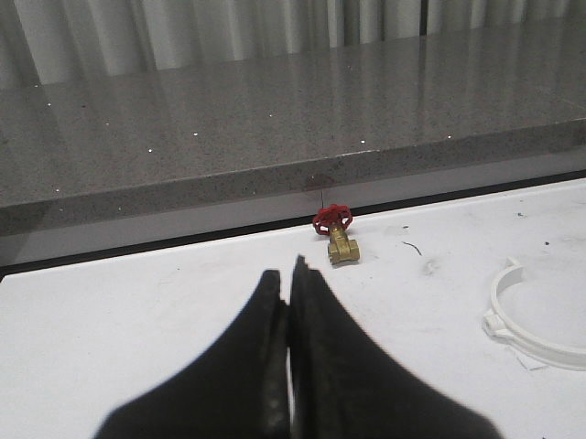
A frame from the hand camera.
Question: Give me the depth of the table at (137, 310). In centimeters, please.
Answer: 50.0 cm.

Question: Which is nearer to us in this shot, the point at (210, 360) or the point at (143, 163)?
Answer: The point at (210, 360).

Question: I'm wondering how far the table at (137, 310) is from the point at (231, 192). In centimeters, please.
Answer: 17.9 cm.

